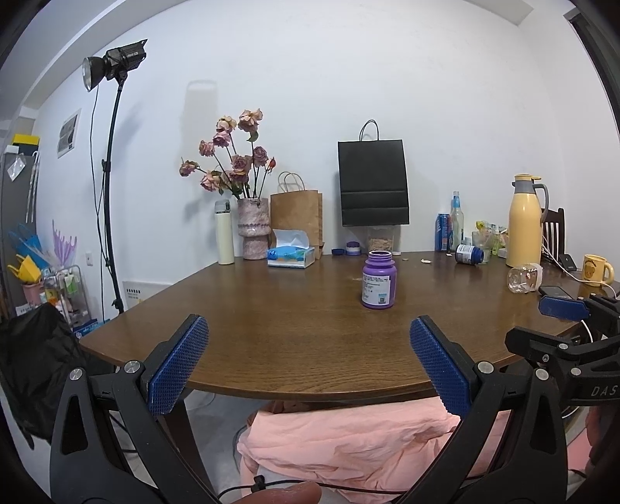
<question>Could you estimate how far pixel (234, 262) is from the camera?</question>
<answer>Maybe 86.6 cm.</answer>
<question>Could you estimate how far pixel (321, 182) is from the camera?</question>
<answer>Maybe 95.1 cm.</answer>
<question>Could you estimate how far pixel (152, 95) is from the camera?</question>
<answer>Maybe 91.3 cm.</answer>
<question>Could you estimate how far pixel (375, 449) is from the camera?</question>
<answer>Maybe 18.0 cm.</answer>
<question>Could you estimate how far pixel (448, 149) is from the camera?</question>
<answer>Maybe 89.0 cm.</answer>
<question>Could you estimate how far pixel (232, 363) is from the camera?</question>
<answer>Maybe 26.1 cm.</answer>
